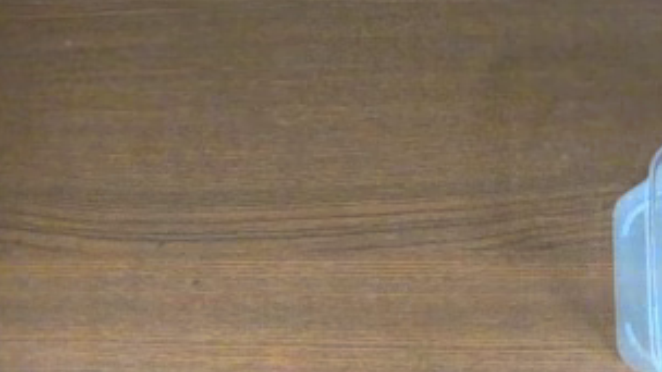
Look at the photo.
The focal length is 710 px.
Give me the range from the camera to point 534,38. approximately 18.9 inches
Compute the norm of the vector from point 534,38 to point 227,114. approximately 8.4 inches
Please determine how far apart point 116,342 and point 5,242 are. approximately 4.2 inches
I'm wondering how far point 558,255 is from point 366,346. approximately 5.3 inches
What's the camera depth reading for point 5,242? approximately 18.8 inches
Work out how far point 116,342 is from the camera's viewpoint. approximately 18.0 inches
